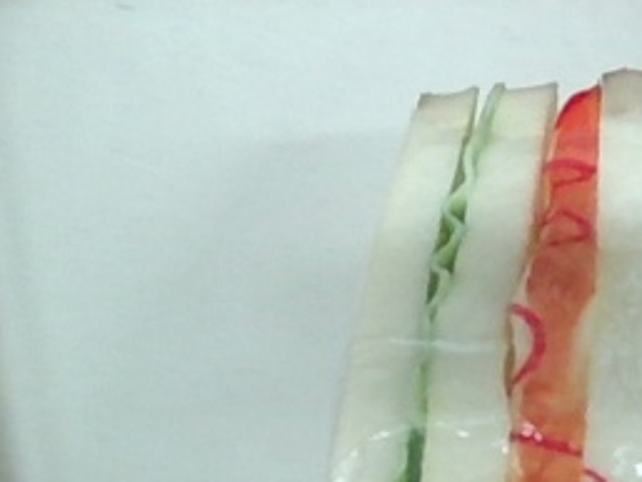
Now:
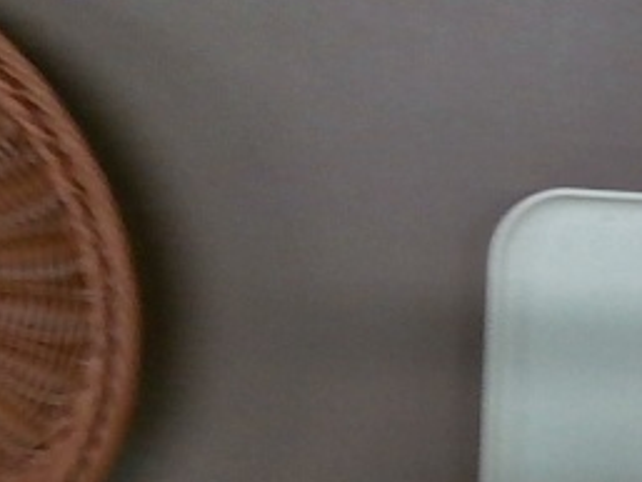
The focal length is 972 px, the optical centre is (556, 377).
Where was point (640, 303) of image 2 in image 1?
[203, 160]
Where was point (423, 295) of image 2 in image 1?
out of view
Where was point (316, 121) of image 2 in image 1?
out of view
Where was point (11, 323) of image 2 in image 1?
out of view
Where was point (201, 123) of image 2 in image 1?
out of view
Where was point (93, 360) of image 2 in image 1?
out of view
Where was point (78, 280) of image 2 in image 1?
out of view
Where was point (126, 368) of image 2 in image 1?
out of view
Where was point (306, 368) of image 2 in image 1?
out of view
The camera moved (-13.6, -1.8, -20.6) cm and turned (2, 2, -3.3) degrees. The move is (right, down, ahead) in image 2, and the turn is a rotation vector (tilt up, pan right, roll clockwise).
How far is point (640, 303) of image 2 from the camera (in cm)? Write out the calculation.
In image 1: (203, 160)
Lens distortion: small
Without the rotation = (203, 160) rotated by (-2, -2, 3.3) degrees = (179, 172)
Disparity in x = 179 - 640 = -461 px
Pixels from centre = 179 - 556 = -377 px
Depth = (focal length * move right - pixels from centre * move ahead) / disparity = (972 * (-13.6) - (-377) * (-20.6)) / (-461) = (-13219.2 - 7766.2) / (-461) = -20985.4 / (-461) = 45.5 cm
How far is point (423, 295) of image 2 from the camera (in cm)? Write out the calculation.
In image 1: out of view, so can't triangulate
Depth by eye: about 45.5 cm
